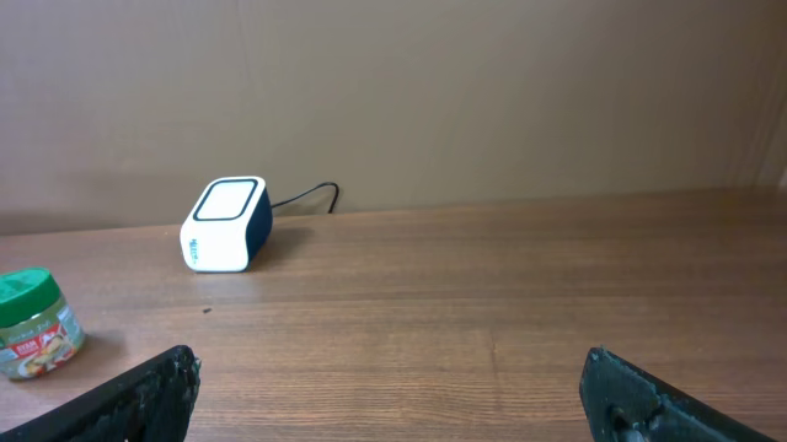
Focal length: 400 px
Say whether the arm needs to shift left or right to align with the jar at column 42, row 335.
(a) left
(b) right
(a)

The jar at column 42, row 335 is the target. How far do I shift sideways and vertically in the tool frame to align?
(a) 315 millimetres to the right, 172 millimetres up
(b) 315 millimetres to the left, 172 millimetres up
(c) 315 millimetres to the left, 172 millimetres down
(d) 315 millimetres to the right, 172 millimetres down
(c)

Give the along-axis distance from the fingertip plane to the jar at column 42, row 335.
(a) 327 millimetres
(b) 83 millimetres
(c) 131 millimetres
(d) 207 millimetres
(d)

